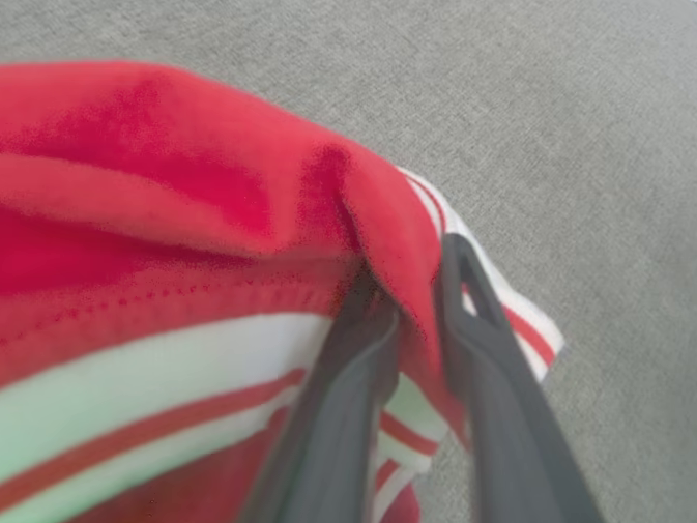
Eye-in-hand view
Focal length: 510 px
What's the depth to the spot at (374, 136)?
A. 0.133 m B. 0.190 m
B
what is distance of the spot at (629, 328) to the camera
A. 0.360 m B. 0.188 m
B
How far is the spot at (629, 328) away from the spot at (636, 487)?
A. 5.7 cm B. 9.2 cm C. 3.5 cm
A
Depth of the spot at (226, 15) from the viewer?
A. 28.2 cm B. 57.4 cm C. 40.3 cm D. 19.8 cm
D
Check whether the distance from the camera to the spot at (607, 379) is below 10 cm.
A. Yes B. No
B
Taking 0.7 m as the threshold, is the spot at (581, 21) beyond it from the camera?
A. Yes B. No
B
